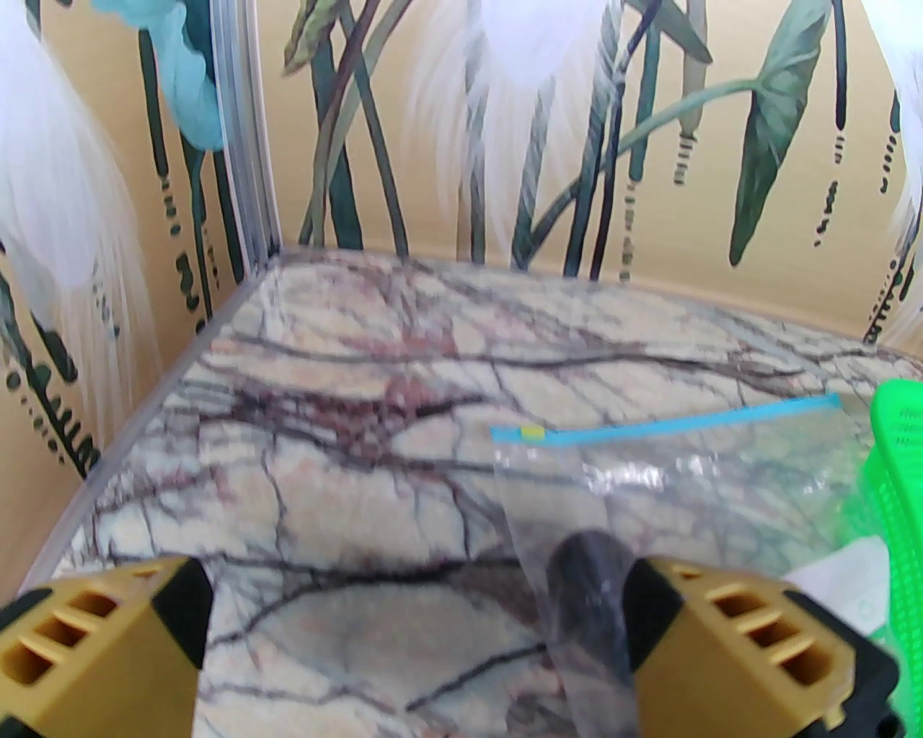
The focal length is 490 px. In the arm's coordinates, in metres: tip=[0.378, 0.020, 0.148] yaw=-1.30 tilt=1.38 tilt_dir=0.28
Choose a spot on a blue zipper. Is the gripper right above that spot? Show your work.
Blue zipper: at (527, 434)
Spot straight below the gripper: (408, 694)
Offset right in the image ~ 0.079 m
Offset up in the image ~ 0.158 m
Image right, in the arm's axes = (cos(yaw), sin(yaw)) = (cos(-1.30), sin(-1.30)) = (0.267, -0.964)
Image up, in the arm's axes = (-sin(yaw), cos(yaw)) = (0.964, 0.267)
Move = offset right * image right + offset up * image up = 0.079 * (0.267, -0.964) + 0.158 * (0.964, 0.267) = (0.173, -0.034) m
Target = tip + move = (0.378, 0.020) + (0.173, -0.034) = (0.551, -0.014) m
Length of the move = sqrt(0.173**2 + (-0.034)**2) = 0.176 m
Lined up (within 0.02 m)? 0.176 >= 0.02, so no
